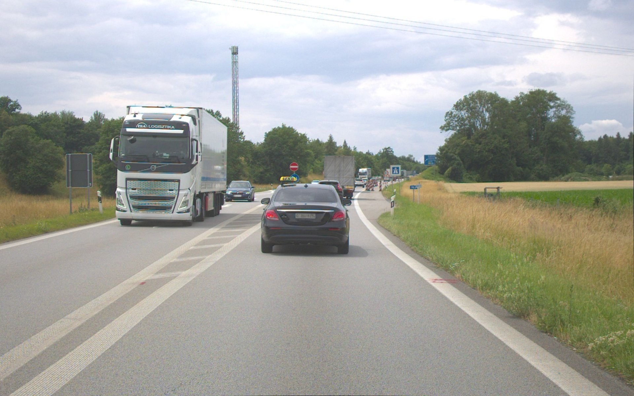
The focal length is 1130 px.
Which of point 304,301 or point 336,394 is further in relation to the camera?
point 304,301

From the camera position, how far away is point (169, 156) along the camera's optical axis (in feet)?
122

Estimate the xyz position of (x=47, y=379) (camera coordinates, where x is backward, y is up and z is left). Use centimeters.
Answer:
(-848, -138, 200)

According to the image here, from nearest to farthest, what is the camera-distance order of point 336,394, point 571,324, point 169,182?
point 336,394, point 571,324, point 169,182

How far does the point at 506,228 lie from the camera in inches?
1237

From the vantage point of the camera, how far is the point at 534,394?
8012 mm

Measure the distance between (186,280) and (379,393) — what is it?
8.90 m

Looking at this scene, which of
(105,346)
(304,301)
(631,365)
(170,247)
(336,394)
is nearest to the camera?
(336,394)

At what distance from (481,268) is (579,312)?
5.87m

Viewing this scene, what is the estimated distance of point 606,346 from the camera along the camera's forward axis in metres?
9.79

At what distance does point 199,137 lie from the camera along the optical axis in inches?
1487

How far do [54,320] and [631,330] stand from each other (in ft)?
19.3

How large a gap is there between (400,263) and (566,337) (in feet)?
30.8

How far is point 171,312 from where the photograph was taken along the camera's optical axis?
1267cm

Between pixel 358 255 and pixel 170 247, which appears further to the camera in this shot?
pixel 170 247

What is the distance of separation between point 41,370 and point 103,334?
6.79 feet

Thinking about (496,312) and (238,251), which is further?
(238,251)

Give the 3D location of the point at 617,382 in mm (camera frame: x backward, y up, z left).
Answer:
(-8510, -1412, -2275)

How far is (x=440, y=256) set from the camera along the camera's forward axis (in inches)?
855

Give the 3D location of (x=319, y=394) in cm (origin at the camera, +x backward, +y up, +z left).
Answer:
(-789, -139, -3)

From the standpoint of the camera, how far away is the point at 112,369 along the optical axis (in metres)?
8.92

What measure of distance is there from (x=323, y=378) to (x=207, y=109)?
3147cm

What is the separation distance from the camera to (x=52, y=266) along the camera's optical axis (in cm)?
1918
